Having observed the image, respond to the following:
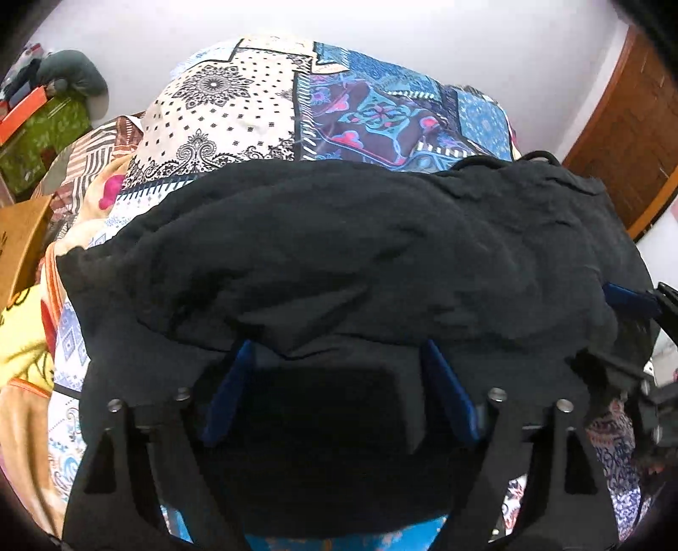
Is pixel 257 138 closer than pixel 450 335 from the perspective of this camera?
No

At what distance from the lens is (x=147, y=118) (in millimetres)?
221

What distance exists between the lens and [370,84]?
0.935 feet

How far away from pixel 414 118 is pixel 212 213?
0.793 feet

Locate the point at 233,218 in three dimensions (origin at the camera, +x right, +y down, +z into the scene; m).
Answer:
(-0.039, -0.020, 0.089)

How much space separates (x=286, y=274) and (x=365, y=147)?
0.631 feet

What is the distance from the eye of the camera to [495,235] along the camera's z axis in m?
0.106

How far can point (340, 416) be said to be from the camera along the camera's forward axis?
9.4 centimetres

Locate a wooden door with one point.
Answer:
[631,140]

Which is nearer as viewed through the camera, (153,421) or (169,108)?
(153,421)

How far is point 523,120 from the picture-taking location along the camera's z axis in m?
1.163

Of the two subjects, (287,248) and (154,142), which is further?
(154,142)

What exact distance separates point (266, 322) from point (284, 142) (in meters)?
0.217

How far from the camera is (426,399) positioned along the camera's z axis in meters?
0.097

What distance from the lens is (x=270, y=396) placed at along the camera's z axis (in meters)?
0.094

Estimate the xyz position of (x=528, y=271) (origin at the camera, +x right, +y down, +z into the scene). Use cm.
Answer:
(9.3, -0.1, 10.4)

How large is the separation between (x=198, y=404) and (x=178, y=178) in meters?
0.240

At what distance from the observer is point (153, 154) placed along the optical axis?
0.710 feet
